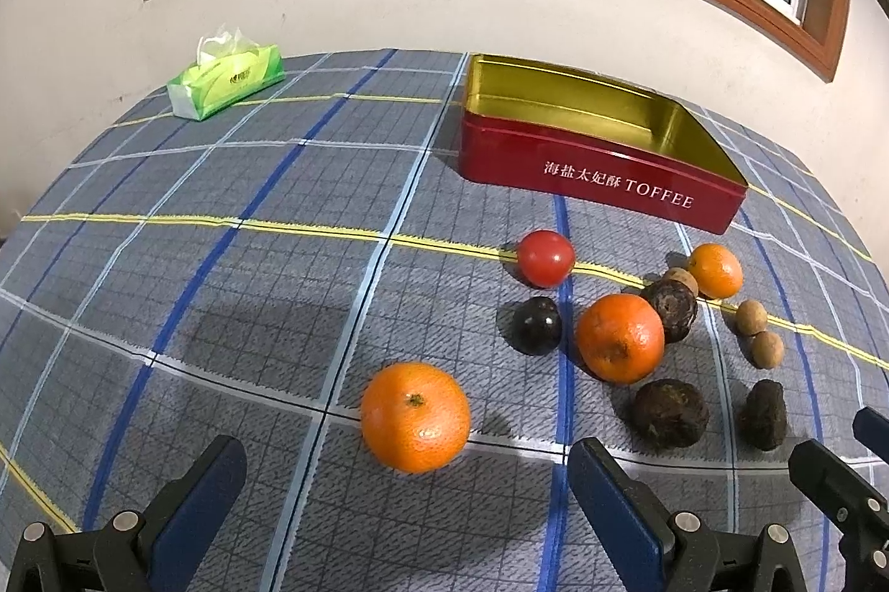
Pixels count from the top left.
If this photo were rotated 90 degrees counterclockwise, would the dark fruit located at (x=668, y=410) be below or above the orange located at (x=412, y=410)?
above
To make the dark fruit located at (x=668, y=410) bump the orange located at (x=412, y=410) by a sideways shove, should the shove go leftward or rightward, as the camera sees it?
leftward
